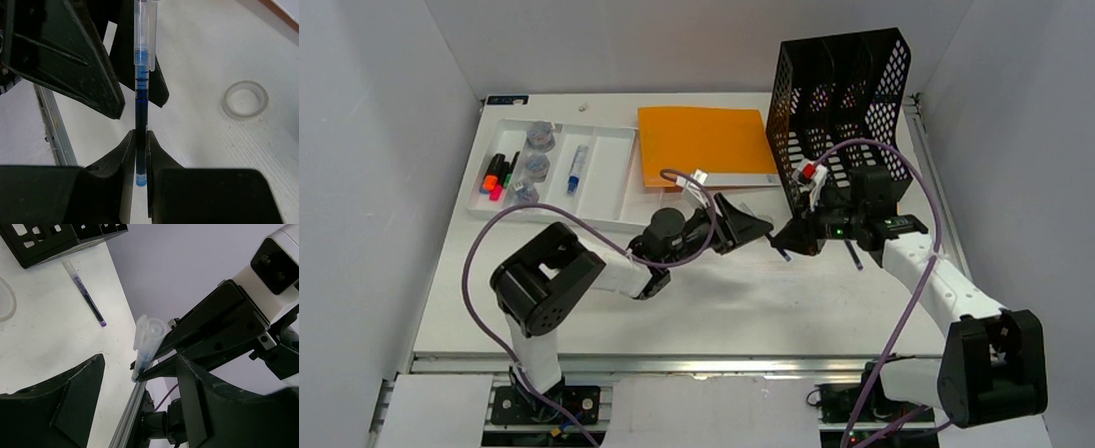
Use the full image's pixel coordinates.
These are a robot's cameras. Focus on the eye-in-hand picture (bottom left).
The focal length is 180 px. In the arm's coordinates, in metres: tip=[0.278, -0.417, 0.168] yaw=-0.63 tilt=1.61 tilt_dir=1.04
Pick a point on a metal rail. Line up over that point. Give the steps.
Metal rail: at (124, 425)
Where the gripper would land: (10, 390)
Error right in the image ~ 0.245 m
Error up in the image ~ 0.050 m (as if seen from straight overhead; perspective puts the point's pixel below the landing spot)
Image right, in the arm's axes = (cos(yaw), sin(yaw)) = (cos(-0.63), sin(-0.63)) = (0.808, -0.589)
Image up, in the arm's axes = (-sin(yaw), cos(yaw)) = (0.589, 0.808)
Move = error right * image right + error up * image up = 0.245 * (0.808, -0.589) + 0.050 * (0.589, 0.808) = (0.227, -0.104) m
Target = tip + move = (0.278, -0.417) + (0.227, -0.104) = (0.505, -0.521) m
Length of the move = sqrt(0.227**2 + (-0.104)**2) = 0.250 m
Lined up before moving (within 0.02 m)? 0.250 >= 0.02, so no
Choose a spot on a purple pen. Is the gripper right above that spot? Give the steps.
Purple pen: at (86, 294)
Where the gripper would land: (10, 390)
Error right in the image ~ 0.021 m
Error up in the image ~ 0.210 m
Image right, in the arm's axes = (cos(yaw), sin(yaw)) = (cos(-0.63), sin(-0.63)) = (0.808, -0.589)
Image up, in the arm's axes = (-sin(yaw), cos(yaw)) = (0.589, 0.808)
Move = error right * image right + error up * image up = 0.021 * (0.808, -0.589) + 0.210 * (0.589, 0.808) = (0.141, 0.157) m
Target = tip + move = (0.278, -0.417) + (0.141, 0.157) = (0.419, -0.260) m
Length of the move = sqrt(0.141**2 + 0.157**2) = 0.211 m
Lined up (within 0.02 m)? 0.211 >= 0.02, so no
